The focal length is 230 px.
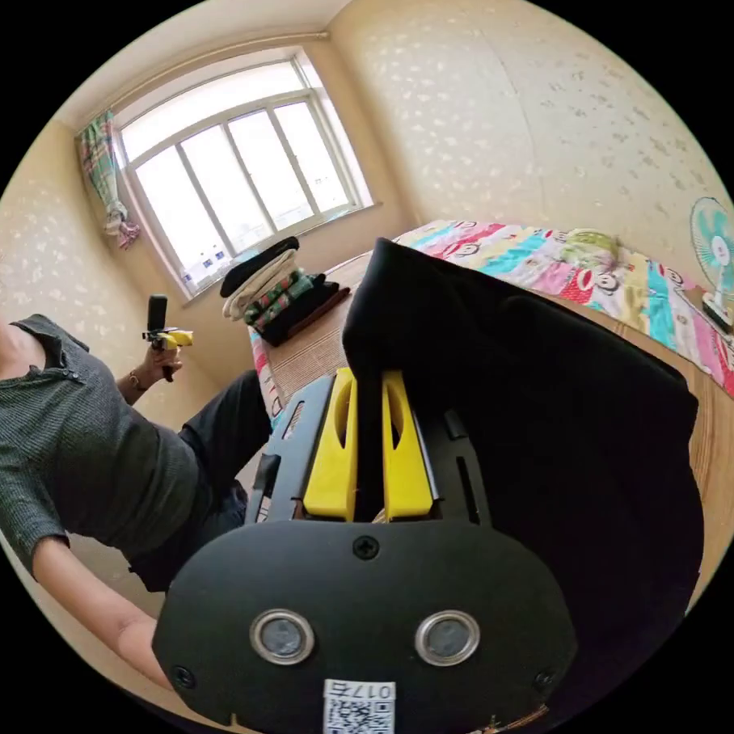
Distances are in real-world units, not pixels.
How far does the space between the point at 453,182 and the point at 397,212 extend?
73.3cm

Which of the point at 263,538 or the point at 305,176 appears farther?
the point at 305,176

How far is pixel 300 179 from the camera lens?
5.525ft

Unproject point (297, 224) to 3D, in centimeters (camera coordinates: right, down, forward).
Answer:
(-64.4, -134.2, 184.3)

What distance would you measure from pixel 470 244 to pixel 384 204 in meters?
1.293

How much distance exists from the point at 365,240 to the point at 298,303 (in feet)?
4.891

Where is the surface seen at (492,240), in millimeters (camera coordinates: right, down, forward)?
(714, -724, 1069)

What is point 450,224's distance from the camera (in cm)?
154.1

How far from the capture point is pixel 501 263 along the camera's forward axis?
33.21 inches

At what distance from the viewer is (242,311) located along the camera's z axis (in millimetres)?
840

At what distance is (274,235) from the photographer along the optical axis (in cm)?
178.6

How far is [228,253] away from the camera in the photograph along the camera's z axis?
1.645 metres

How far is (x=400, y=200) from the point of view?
195.4 centimetres

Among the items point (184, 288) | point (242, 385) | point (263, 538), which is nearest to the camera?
point (263, 538)

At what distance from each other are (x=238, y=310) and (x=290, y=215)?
155.3cm

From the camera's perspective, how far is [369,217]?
1.934m

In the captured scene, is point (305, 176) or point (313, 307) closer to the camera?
point (313, 307)

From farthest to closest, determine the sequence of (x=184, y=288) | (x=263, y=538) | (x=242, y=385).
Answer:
(x=184, y=288)
(x=242, y=385)
(x=263, y=538)

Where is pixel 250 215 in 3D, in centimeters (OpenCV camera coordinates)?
(-104.4, -137.0, 162.6)

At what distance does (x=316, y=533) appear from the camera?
0.046m

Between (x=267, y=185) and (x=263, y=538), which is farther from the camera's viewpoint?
(x=267, y=185)

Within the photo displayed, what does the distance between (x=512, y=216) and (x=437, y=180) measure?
2.404 feet

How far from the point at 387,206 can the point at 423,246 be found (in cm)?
104.5
